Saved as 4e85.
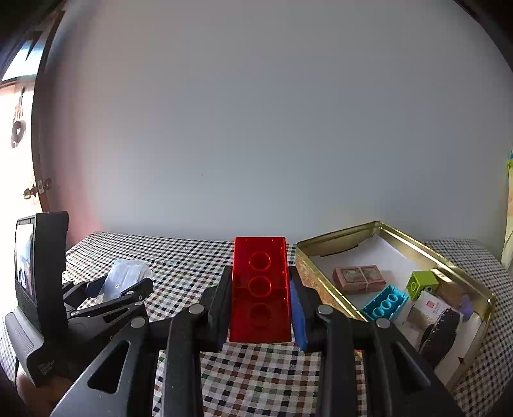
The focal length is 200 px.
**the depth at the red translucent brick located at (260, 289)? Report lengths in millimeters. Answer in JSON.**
{"value_mm": 111}

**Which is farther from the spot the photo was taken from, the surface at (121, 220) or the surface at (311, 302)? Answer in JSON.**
{"value": "surface at (121, 220)"}

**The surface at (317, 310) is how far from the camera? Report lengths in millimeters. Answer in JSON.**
{"value_mm": 75}

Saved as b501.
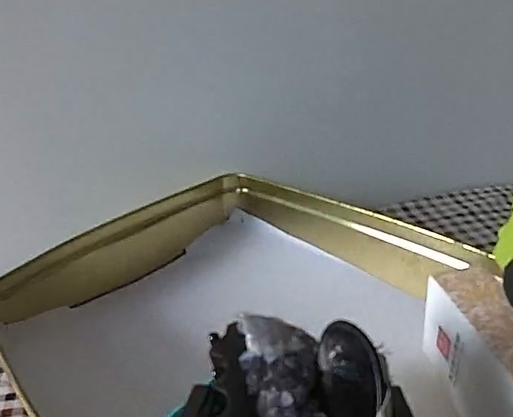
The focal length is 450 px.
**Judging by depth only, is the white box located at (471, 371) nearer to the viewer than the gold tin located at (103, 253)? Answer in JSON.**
{"value": true}

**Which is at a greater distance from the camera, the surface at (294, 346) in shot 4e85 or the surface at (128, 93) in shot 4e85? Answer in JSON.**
{"value": "surface at (128, 93) in shot 4e85"}

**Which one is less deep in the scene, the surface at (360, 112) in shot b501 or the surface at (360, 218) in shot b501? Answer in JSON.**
{"value": "surface at (360, 218) in shot b501"}

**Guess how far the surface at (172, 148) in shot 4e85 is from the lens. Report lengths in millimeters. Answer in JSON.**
{"value_mm": 345}

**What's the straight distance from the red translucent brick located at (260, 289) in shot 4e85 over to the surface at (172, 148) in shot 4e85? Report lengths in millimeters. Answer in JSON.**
{"value_mm": 342}

